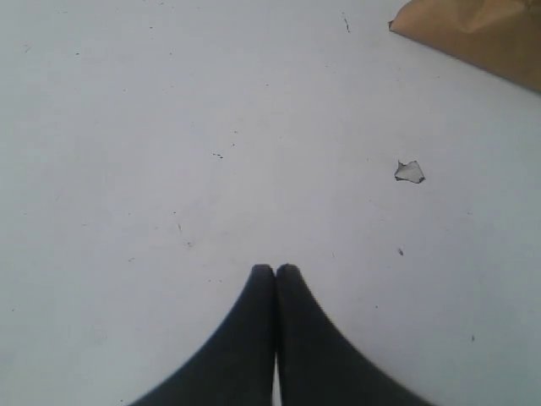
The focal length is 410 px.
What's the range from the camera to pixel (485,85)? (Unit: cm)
36.2 centimeters
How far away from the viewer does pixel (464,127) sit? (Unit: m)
0.329 meters
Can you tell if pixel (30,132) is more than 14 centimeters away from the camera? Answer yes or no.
yes
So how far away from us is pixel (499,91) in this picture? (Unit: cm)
35.6 centimeters
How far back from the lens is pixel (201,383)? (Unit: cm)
6.4 centimeters
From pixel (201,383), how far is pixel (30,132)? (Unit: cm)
33.7 centimeters
